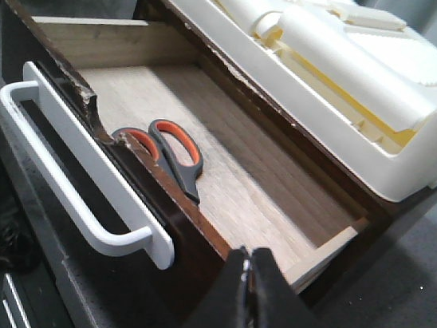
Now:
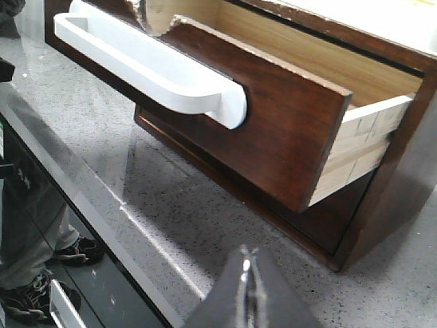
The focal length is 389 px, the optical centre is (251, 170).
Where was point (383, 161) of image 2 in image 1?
[322, 279]
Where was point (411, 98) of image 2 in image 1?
[356, 233]
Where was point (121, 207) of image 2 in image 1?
[63, 261]
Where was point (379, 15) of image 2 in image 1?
[342, 141]
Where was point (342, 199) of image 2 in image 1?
hidden
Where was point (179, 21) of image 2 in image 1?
[124, 143]
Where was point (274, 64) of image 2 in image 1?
[203, 237]
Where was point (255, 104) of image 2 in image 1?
[182, 257]
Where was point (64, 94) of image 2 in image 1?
hidden
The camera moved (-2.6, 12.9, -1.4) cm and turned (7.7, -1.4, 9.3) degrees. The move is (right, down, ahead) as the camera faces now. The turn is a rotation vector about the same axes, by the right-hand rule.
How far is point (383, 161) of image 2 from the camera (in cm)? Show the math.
Same point in image 1: (322, 279)
Lens distortion: small
Without the rotation = (322, 279) rotated by (-7.7, 1.4, -9.3) degrees = (357, 324)
Shift in y = 324 − 161 = 163 px
Pixels from centre = 324 − 170 = 154 px
Depth = (focal length × move down − pixels from centre × move ahead) ÷ shift = (389 × 12.9 − 154 × (-1.4)) ÷ 163 = (5018.1 − (-215.6)) ÷ 163 = 5233.7 ÷ 163 = 32.1 cm
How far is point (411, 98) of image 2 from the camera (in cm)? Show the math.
Same point in image 1: (356, 233)
Lens distortion: small
Without the rotation = (356, 233) rotated by (-7.7, 1.4, -9.3) degrees = (383, 269)
Shift in y = 269 − 98 = 171 px
Pixels from centre = 269 − 170 = 99 px
Depth = (focal length × move down − pixels from centre × move ahead) ÷ shift = (389 × 12.9 − 99 × (-1.4)) ÷ 171 = (5018.1 − (-138.6)) ÷ 171 = 5156.7 ÷ 171 = 30.2 cm
